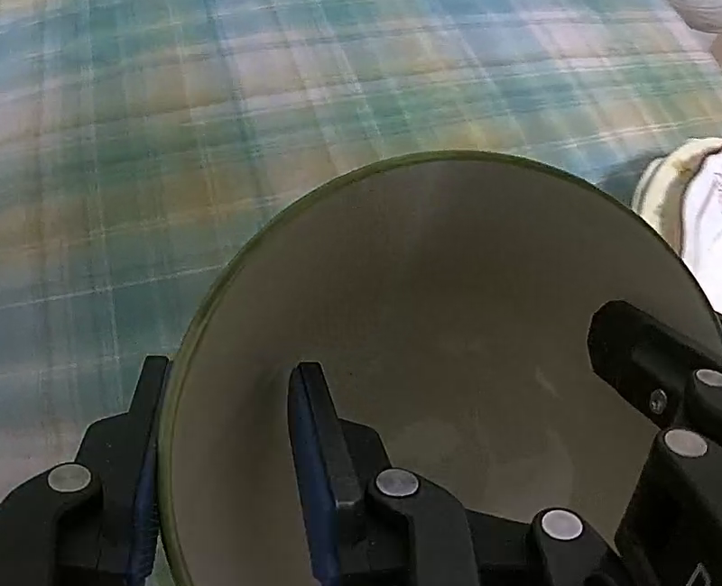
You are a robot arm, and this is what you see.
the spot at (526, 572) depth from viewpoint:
72 millimeters
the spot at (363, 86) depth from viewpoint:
260 millimeters
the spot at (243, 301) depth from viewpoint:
106 millimeters
